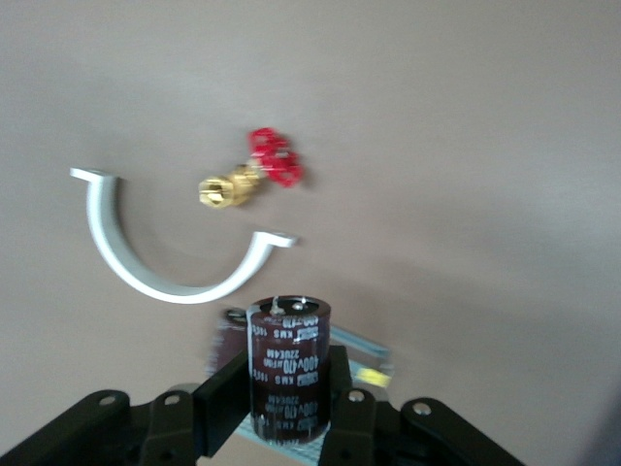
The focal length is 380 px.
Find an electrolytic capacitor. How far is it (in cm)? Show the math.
Position in the image: (288, 367)
Edges: (289, 295), (289, 441)
Size in pixels = 441 − 295 = 146 px
True size ≈ 5.1 cm
Distance = focal length × true size / size in pixels = 380 × 5.1 / 146 = 13.3 cm
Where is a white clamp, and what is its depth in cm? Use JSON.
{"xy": [136, 273], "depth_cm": 34.2}
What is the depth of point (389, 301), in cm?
32.6
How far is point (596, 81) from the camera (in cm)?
27.1
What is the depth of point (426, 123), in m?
0.293
